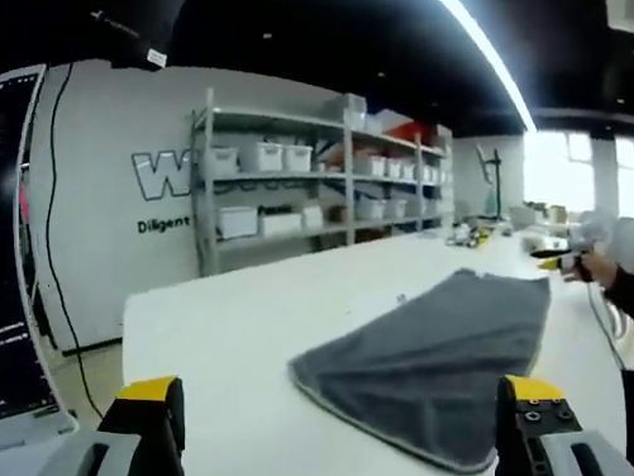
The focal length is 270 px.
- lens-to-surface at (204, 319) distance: 0.57 m
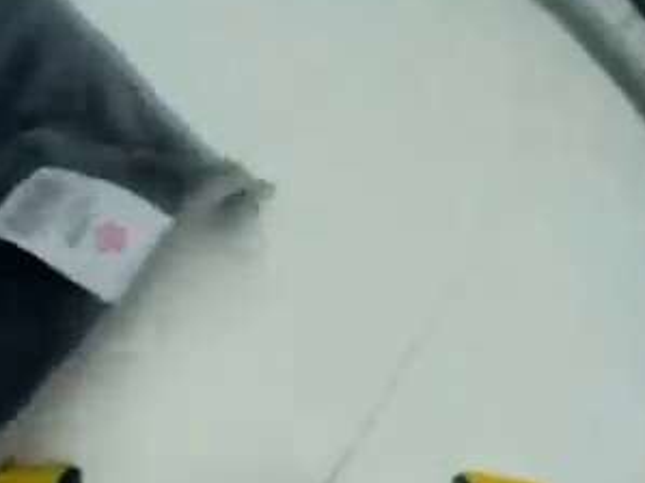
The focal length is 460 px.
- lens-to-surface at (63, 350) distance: 0.12 m
